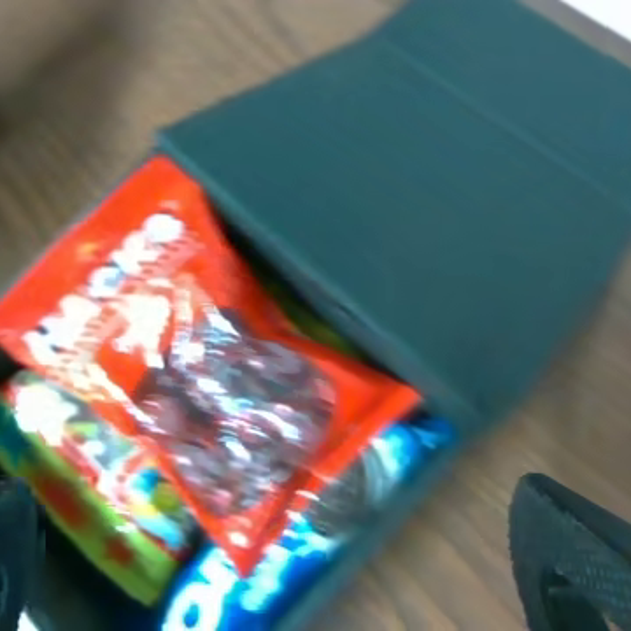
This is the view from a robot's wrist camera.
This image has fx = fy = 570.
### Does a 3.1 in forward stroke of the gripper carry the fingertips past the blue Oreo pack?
Nope.

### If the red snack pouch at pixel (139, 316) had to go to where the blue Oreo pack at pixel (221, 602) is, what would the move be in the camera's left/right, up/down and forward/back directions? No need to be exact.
1 in to the right, 5 in down, 0 in forward.

